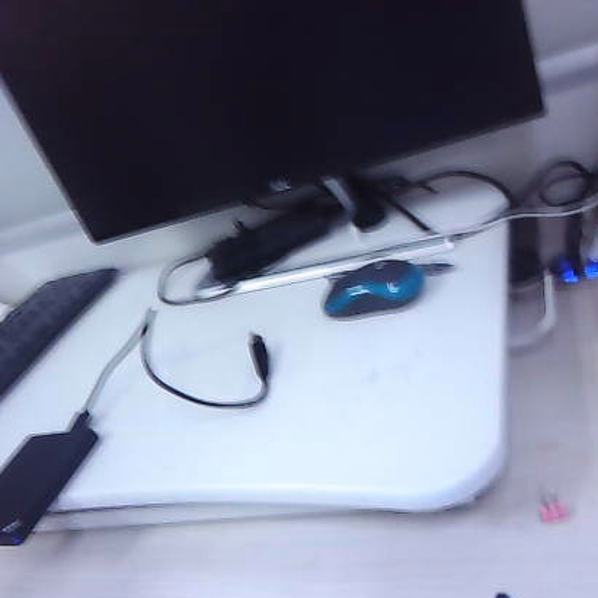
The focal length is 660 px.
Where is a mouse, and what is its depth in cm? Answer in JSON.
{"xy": [374, 288], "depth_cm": 57.6}
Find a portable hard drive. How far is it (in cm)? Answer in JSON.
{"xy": [22, 488], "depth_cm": 54.9}
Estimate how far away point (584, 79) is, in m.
0.670
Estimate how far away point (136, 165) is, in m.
0.753
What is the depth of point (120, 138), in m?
0.739
